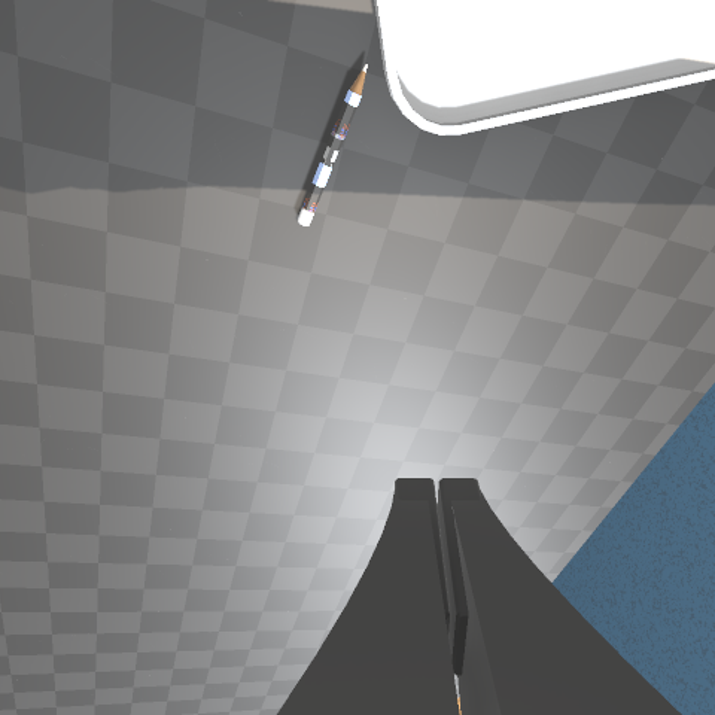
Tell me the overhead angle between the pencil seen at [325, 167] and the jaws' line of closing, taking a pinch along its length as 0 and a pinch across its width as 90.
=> 64°.
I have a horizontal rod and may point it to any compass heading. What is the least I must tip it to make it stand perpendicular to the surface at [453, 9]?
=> 90°.
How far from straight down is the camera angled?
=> 37°.
